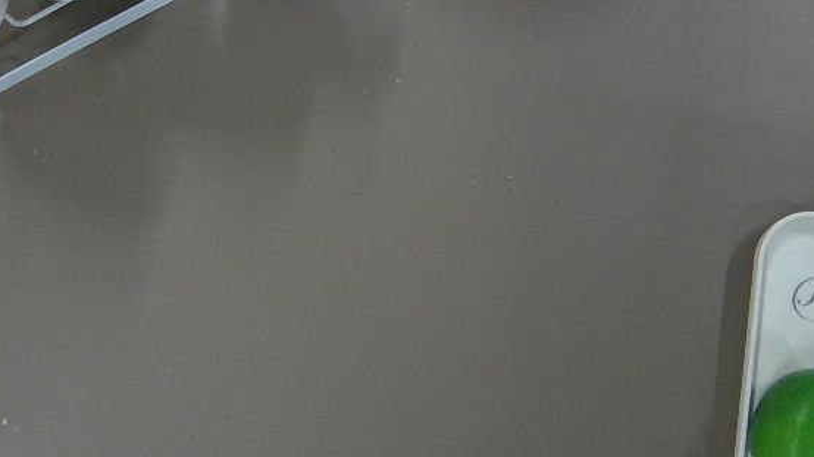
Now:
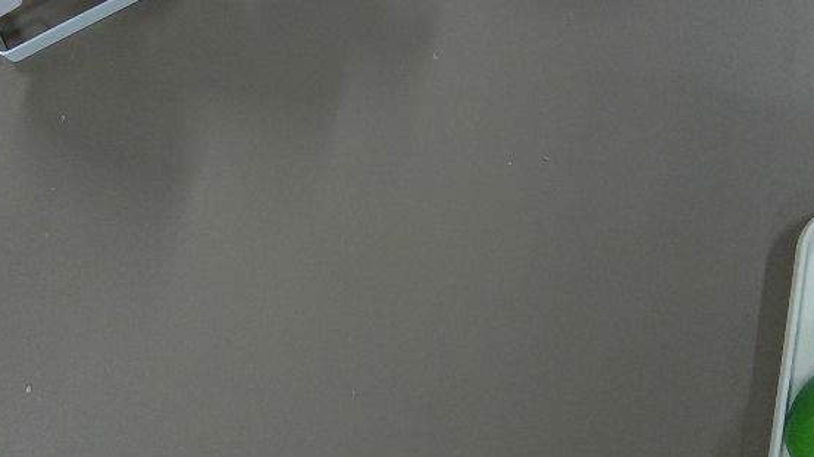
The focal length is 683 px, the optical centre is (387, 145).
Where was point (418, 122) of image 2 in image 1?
[383, 146]
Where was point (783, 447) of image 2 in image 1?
[747, 453]
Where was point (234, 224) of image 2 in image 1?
[205, 251]
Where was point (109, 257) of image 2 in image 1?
[82, 288]
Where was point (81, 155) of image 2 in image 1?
[53, 188]
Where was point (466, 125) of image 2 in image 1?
[430, 147]
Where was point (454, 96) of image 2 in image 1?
[418, 119]
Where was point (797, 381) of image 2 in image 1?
[758, 388]
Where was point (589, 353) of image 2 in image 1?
[556, 367]
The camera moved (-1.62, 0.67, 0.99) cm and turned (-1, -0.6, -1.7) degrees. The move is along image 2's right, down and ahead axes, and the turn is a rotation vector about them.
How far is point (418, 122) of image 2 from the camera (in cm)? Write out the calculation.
Same point in image 1: (383, 146)
Lens distortion: small
With the camera's turn undone = (383, 146) rotated by (1, 0.6, 1.7) degrees = (390, 134)
Shift in x = 390 - 418 = -28 px
Pixels from centre = 390 - 387 = 3 px
Depth = (focal length * move right - pixels from centre * move ahead) / shift = (683 * (-1.62) - 3 * 0.99) / (-28) = (-1106.46 - 2.97) / (-28) = -1109.43 / (-28) = 39.6 cm
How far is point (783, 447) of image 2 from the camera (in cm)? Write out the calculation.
Same point in image 1: (747, 453)
Lens distortion: small
With the camera's turn undone = (747, 453) rotated by (1, 0.6, 1.7) degrees = (744, 451)
Shift in x = 744 - 783 = -39 px
Pixels from centre = 744 - 387 = 357 px
Depth = (focal length * move right - pixels from centre * move ahead) / shift = (683 * (-1.62) - 357 * 0.99) / (-39) = (-1106.46 - 353.43) / (-39) = -1459.89 / (-39) = 37.4 cm
